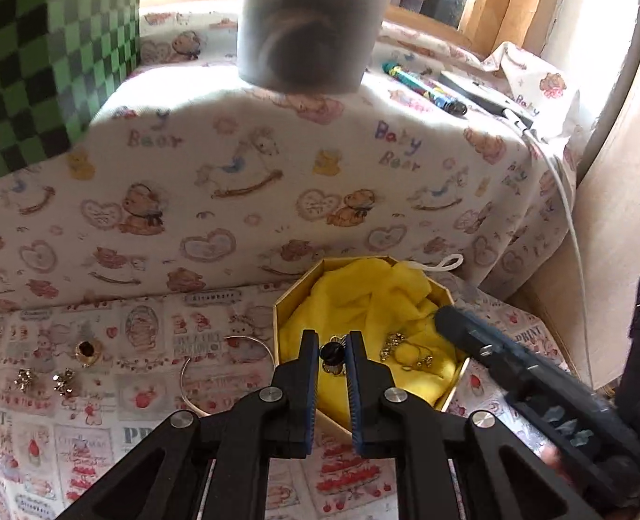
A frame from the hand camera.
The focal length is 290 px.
1. Tell me the distance between the yellow cloth at pixel <362, 289> and the gold octagonal box at pixel <282, 307>. (Unit: inches)
2.3
2. Depth to the spot at pixel <214, 370>, please. (Unit: inches)
6.7
3. What's the distance to the blurred grey cylinder at pixel <306, 30> from the camera position? (Unit: inches)
4.1
4. Find the distance between the yellow cloth at pixel <362, 289> and the camera. (Unit: inches)
7.8
5. Find the distance between the spot at pixel <276, 230> and the blurred grey cylinder at pixel <306, 30>. (Unit: inches)
4.7
